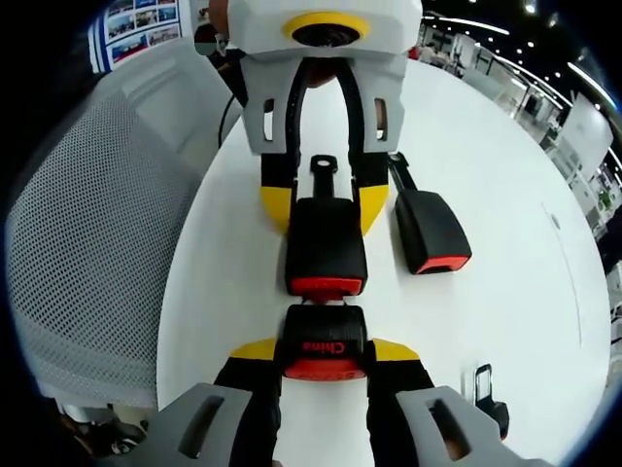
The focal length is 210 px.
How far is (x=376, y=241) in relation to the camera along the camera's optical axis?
0.572 feet

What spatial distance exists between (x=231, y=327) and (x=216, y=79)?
0.371 metres

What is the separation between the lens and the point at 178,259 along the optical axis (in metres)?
0.161

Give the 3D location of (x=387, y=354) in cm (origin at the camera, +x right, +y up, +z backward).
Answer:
(3.3, -5.3, -8.3)

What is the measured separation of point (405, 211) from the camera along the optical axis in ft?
0.529

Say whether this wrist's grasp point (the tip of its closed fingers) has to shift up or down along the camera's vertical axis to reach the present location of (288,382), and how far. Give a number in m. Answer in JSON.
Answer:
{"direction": "down", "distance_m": 0.036}

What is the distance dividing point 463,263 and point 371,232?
3.41 inches

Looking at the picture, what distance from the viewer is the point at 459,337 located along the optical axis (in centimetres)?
13.2

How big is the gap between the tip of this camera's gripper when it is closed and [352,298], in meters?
0.038

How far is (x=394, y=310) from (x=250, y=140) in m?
0.158

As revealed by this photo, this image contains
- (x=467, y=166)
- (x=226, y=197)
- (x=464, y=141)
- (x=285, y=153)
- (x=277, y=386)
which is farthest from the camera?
(x=464, y=141)

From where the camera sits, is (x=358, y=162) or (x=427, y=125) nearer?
(x=358, y=162)

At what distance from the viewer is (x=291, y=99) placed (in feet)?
0.328

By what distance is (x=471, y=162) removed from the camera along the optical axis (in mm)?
252

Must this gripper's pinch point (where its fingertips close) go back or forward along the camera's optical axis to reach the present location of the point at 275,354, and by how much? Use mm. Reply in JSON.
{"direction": "back", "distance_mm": 40}

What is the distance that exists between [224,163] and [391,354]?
0.832 feet

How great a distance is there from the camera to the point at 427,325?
13.9 centimetres

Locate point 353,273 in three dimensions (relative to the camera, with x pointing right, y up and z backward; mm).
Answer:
(22, -20, -127)

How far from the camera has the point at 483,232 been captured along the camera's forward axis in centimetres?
18.5

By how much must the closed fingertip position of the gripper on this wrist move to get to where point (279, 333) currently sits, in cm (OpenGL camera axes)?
(-3.1, -0.4, -1.1)

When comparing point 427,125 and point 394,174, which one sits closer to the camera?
point 394,174

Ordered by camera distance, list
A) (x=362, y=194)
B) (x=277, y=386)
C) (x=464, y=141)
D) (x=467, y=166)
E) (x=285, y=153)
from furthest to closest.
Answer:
1. (x=464, y=141)
2. (x=467, y=166)
3. (x=362, y=194)
4. (x=285, y=153)
5. (x=277, y=386)

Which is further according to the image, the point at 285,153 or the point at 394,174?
the point at 394,174

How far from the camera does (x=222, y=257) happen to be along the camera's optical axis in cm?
16.4

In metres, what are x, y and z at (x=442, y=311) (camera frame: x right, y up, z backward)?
(0.105, -0.059, -0.143)

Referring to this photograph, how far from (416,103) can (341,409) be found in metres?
0.538

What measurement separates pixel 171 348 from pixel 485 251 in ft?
1.045
